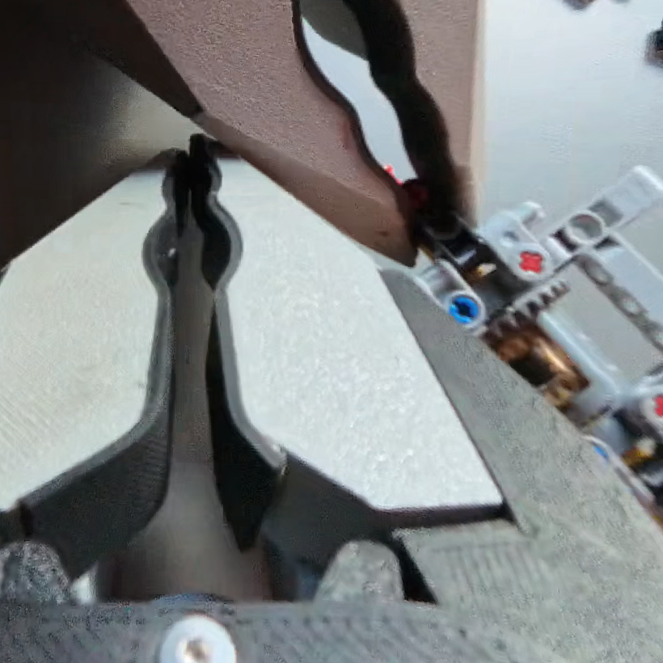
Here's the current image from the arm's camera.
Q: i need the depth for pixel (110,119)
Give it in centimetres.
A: around 16.4cm
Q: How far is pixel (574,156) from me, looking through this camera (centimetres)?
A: around 20.1cm
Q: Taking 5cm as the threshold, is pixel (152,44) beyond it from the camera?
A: yep
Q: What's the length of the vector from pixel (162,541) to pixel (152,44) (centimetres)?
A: around 10.7cm
